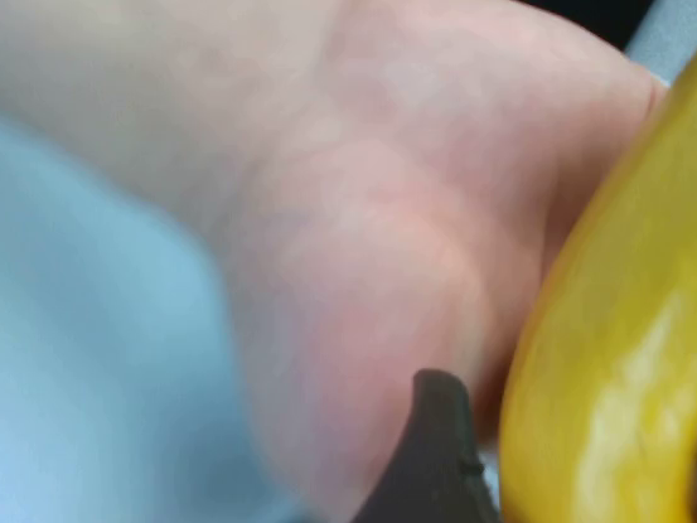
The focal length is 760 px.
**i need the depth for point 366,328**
0.121 m

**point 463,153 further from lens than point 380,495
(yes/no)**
yes

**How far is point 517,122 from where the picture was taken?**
0.132 m

